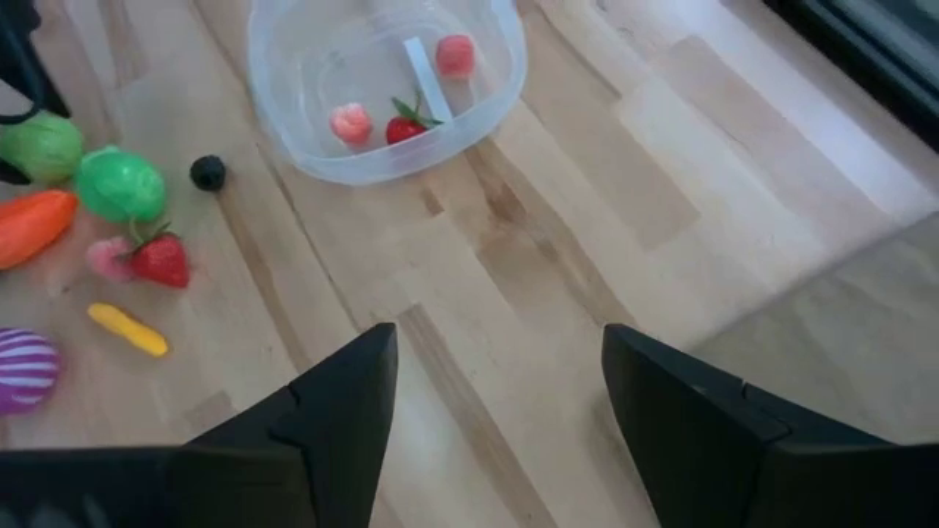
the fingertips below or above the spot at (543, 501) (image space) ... Above.
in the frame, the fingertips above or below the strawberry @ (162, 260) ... Below.
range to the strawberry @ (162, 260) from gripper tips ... 28.1 centimeters.
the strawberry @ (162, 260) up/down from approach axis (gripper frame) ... 4.7 centimeters down.
